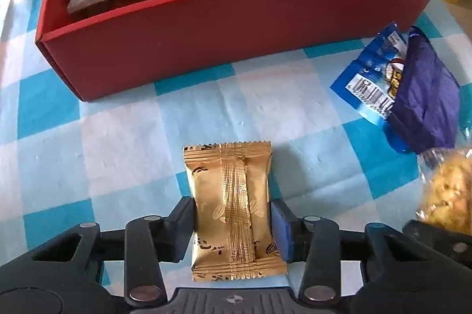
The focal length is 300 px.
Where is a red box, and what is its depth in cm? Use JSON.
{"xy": [139, 44], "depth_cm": 15.5}
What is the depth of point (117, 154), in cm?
17.3
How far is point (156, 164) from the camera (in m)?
0.173
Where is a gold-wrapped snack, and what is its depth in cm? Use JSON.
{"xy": [234, 246], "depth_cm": 14.1}
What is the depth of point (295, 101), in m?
0.193
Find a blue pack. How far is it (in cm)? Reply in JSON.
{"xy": [368, 85], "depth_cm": 18.4}
